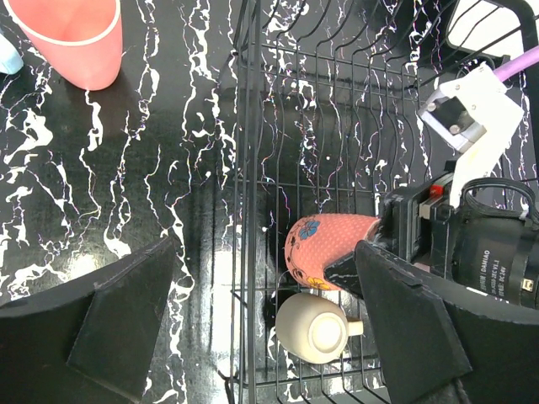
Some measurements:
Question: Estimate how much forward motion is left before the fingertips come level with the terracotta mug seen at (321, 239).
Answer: 9.7 cm

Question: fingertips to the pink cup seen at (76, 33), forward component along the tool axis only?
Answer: 26.0 cm

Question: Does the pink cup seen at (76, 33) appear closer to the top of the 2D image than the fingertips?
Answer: yes

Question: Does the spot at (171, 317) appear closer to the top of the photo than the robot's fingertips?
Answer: no

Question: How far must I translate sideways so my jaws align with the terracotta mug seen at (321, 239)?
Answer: 5.0 cm to the right

